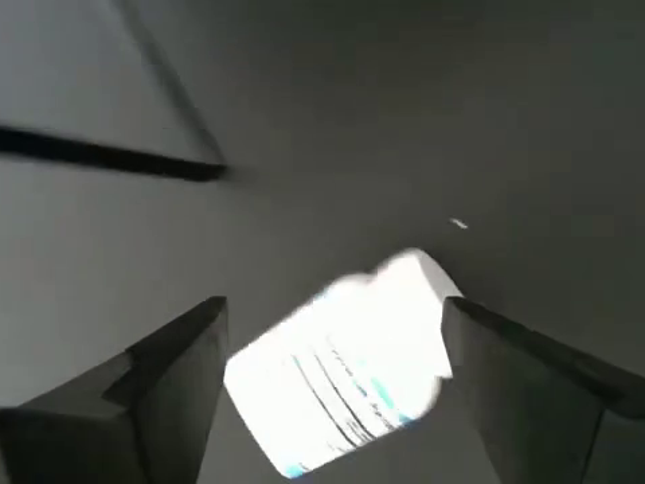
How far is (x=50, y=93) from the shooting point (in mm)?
237

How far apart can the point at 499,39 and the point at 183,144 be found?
13.7cm

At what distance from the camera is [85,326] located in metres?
0.24

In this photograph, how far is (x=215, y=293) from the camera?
0.20m

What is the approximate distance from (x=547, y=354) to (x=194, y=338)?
0.06 m

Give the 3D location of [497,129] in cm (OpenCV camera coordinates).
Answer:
(6.0, -3.8, 15.3)

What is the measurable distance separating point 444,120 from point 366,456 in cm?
13.5

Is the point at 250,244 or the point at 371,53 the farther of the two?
the point at 250,244

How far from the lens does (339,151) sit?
174 mm

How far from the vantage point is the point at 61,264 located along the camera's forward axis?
24.0cm

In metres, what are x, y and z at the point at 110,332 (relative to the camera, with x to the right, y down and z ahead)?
(-0.115, 0.049, 0.228)

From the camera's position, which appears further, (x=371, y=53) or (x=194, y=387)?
(x=371, y=53)

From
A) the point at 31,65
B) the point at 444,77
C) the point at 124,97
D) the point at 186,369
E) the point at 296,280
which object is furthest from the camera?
the point at 31,65

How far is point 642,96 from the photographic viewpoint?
13.8cm

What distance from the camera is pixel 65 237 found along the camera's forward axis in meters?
0.24

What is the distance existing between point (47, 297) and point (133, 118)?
0.397ft

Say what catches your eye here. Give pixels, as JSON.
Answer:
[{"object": "white bottle", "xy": [341, 363]}]

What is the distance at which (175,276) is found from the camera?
0.21 m
